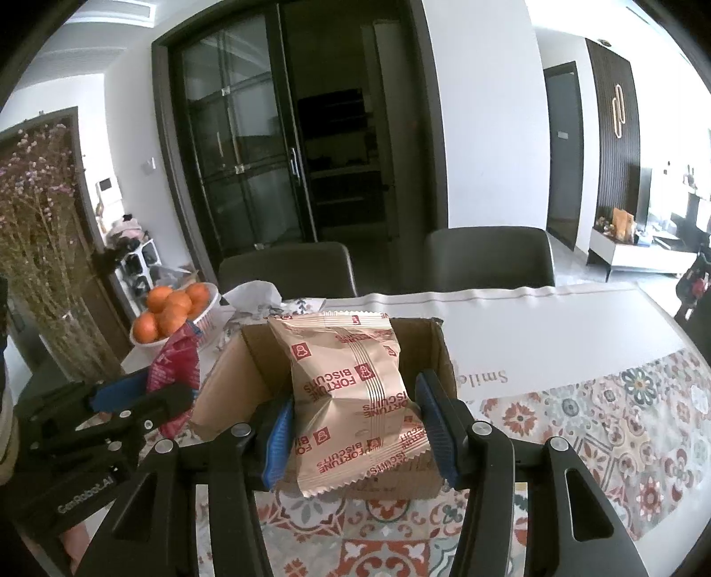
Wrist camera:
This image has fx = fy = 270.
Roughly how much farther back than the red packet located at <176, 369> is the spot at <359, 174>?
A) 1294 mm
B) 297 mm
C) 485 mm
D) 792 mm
A) 1294 mm

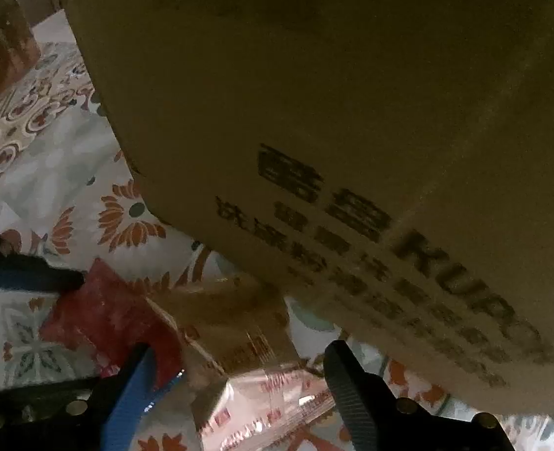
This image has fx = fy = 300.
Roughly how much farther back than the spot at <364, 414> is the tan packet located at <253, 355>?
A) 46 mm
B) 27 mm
B) 27 mm

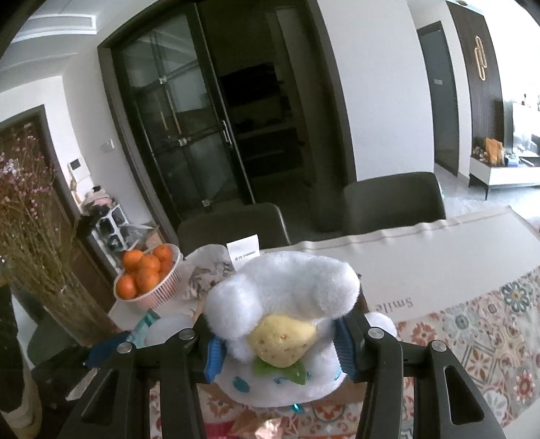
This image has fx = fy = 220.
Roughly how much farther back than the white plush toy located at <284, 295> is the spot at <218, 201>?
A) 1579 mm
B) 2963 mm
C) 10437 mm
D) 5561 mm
A) 1579 mm

